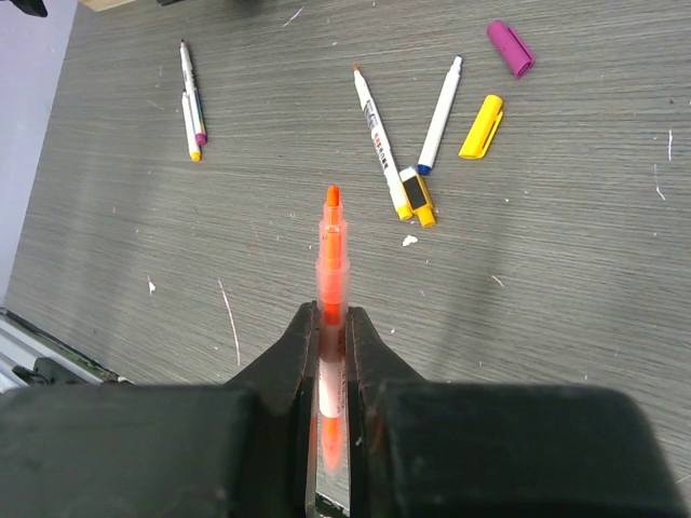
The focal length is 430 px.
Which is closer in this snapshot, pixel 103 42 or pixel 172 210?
pixel 172 210

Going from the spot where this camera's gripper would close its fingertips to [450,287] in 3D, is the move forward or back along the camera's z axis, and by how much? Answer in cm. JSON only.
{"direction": "forward", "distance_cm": 12.5}

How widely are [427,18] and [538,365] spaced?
0.252 m

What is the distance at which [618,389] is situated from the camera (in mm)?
221

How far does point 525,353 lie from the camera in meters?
0.246

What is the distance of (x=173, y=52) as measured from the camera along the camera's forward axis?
1.530ft

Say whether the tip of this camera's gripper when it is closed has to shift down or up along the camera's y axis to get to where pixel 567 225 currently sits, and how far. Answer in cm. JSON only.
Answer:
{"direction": "up", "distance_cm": 4.0}

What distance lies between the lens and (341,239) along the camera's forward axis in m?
0.120

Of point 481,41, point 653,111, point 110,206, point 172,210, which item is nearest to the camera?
point 653,111

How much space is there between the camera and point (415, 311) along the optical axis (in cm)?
28.4

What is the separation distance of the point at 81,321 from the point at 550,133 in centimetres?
51.0

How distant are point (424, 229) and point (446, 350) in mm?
81

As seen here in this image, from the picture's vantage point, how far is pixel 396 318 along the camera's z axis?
29.0 cm

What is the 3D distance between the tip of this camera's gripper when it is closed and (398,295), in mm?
149

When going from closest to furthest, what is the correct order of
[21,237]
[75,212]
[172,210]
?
[172,210] → [75,212] → [21,237]

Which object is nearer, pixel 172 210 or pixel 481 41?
pixel 481 41

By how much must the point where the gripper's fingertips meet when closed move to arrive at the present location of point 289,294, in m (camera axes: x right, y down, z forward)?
(-0.038, 0.006, 0.190)

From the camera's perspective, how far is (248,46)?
404mm

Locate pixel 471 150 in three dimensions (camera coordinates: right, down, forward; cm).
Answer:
(8.4, -7.2, 26.9)

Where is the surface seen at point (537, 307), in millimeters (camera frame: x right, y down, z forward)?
(115, 25, 246)

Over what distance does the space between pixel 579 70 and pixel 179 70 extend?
388 mm

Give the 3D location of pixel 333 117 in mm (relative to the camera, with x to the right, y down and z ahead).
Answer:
(-5, -118, 341)

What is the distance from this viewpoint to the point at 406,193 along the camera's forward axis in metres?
0.288

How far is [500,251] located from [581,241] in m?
0.044

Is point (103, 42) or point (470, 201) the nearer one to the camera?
point (470, 201)

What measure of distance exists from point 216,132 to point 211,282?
0.481 ft

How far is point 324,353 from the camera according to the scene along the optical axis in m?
0.135
